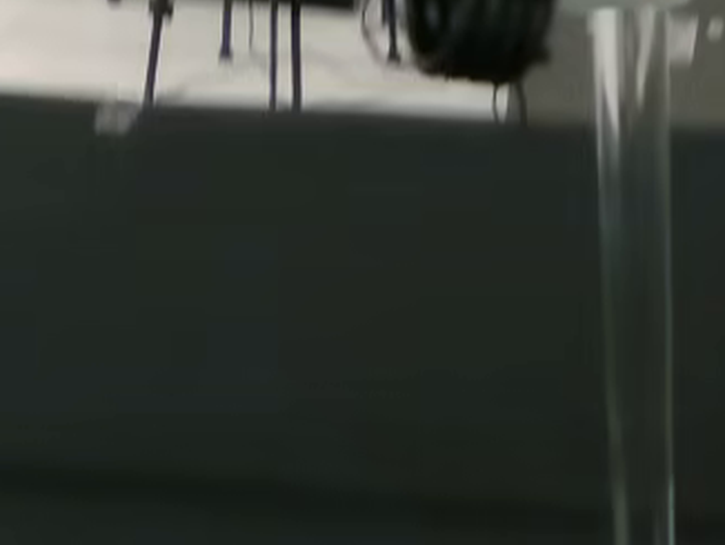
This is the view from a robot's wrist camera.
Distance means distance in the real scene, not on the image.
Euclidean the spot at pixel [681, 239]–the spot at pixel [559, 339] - 113 mm.
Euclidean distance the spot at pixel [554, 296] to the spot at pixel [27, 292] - 233 mm.
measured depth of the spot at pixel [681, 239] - 651 mm.
